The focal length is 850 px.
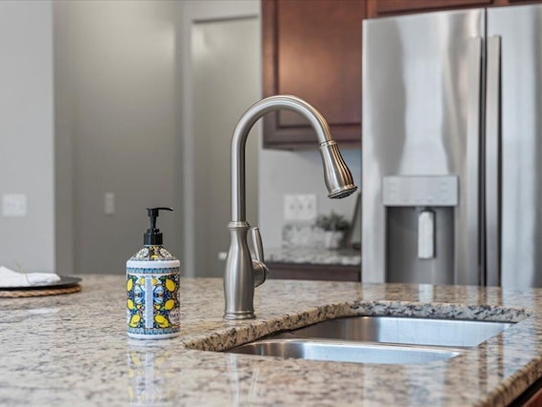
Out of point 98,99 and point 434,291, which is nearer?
point 434,291

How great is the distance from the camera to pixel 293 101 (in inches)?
59.0

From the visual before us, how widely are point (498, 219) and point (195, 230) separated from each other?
98.6 inches

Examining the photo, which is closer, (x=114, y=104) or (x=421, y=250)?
(x=421, y=250)

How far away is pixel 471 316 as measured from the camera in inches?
69.0

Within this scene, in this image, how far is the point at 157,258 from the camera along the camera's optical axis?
128 centimetres

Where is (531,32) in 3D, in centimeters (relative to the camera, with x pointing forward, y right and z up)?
(305, 93, 61)

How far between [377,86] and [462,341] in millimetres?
1677

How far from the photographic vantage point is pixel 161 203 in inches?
198

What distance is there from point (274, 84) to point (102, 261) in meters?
1.41

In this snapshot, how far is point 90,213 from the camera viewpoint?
4341 millimetres

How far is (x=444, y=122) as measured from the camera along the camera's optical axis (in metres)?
3.15

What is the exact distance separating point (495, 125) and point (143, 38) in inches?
94.8

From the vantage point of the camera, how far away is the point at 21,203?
4000mm

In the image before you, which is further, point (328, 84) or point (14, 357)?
point (328, 84)

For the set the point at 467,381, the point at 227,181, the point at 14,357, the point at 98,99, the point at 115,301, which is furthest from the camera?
the point at 227,181

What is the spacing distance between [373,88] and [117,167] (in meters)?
1.82

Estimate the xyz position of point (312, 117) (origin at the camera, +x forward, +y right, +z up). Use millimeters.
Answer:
(1446, 71, 146)

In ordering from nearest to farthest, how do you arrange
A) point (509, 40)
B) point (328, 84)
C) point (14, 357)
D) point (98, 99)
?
point (14, 357) → point (509, 40) → point (328, 84) → point (98, 99)

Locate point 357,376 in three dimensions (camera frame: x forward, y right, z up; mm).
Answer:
(1025, 105, -208)

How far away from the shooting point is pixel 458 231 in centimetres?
311

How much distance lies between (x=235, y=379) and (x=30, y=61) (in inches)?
130

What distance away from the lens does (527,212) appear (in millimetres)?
3023
